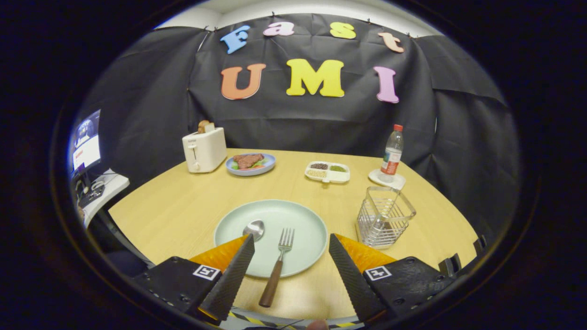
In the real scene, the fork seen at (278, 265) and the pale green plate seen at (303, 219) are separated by five inches, point to point.
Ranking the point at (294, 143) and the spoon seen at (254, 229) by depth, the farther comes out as the point at (294, 143).
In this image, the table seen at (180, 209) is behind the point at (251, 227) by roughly two inches.
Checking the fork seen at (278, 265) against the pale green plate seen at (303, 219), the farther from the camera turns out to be the pale green plate.
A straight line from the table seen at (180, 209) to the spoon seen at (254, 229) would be nine inches long.
